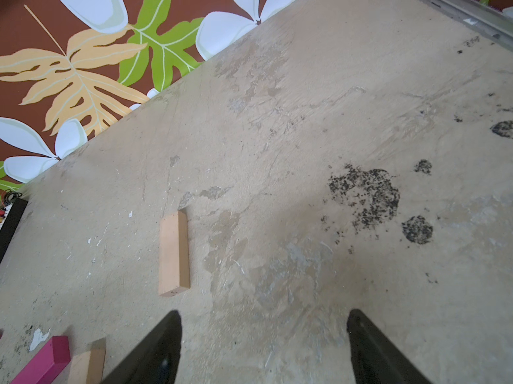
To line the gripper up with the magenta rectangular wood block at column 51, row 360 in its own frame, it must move 15 cm down.
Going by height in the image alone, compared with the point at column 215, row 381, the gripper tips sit higher.
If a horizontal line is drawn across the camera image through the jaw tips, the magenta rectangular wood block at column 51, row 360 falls below it.
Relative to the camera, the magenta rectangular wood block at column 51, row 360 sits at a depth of 22 cm.
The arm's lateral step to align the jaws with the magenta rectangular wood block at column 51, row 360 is 21 cm left.
